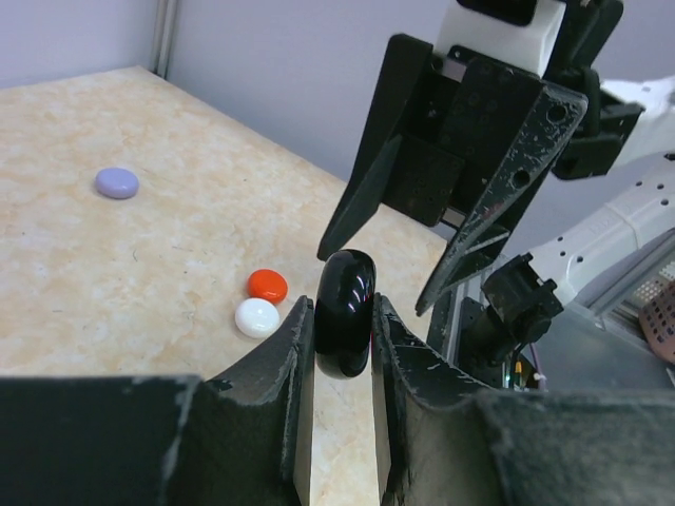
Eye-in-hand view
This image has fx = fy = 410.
Question: Measuring in pixels up from the bottom edge of the photo, is the pale purple disc at (116,183) at a lesser height than the orange disc at (268,285)?
Answer: no

Question: To stack the orange disc at (268,285) on top of the pale purple disc at (116,183), which way across the picture must the orange disc at (268,285) be moved, right or left?
Answer: left

Question: A tool is carried from the orange disc at (268,285) straight over to the pale purple disc at (116,183). Does it head right or left in the picture?
Answer: left

